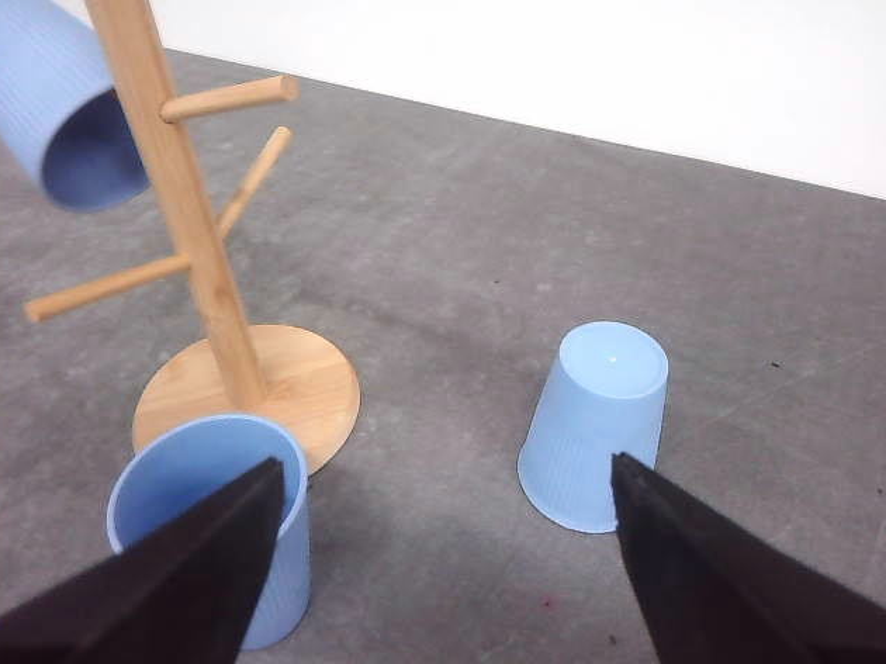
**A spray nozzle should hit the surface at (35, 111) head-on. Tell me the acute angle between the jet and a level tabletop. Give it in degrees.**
40

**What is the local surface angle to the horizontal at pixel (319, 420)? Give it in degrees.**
6

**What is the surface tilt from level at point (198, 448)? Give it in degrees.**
84

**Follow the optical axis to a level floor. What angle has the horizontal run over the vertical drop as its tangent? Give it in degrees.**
45

